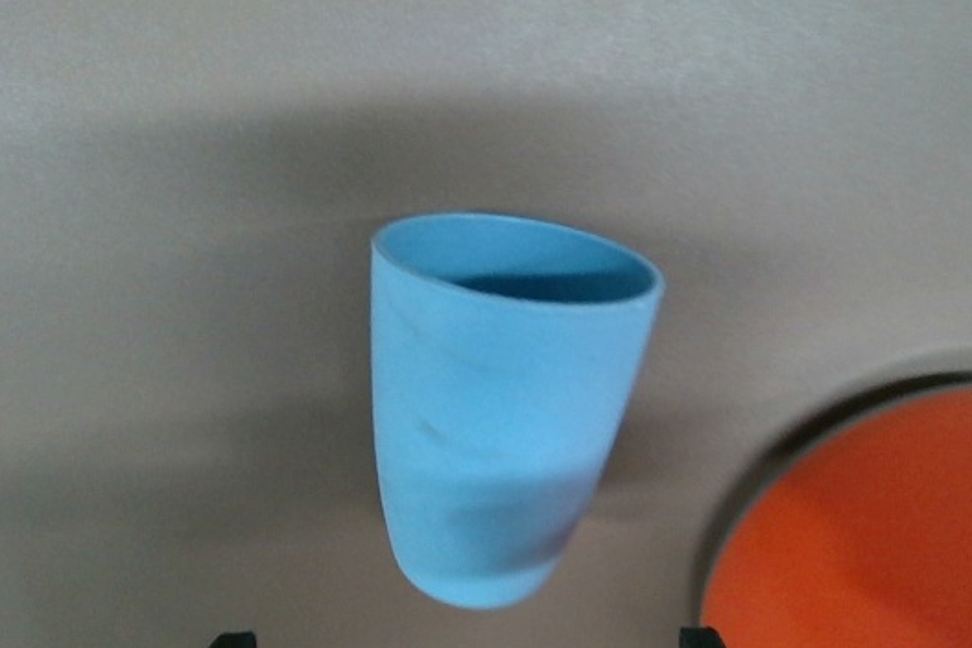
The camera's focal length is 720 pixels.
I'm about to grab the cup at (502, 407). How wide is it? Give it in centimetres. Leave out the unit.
7
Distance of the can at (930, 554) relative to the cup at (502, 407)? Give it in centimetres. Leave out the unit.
11
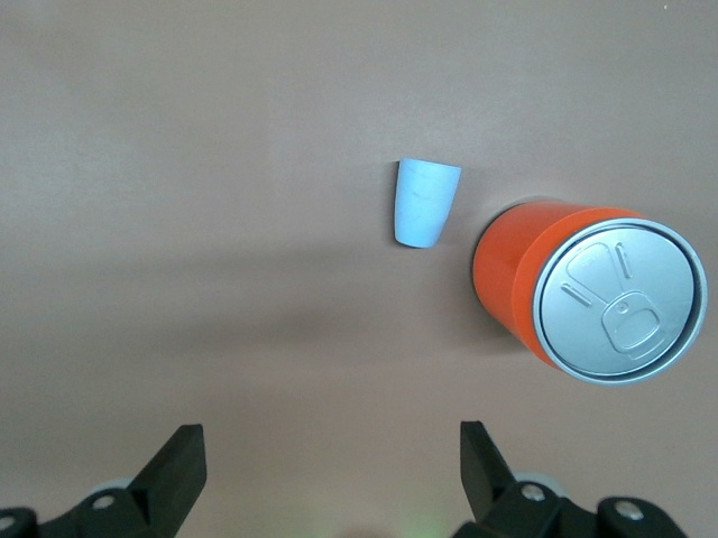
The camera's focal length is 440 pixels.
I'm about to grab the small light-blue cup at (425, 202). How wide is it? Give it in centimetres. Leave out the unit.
7
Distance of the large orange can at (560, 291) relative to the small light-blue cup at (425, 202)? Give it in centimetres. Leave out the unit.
19
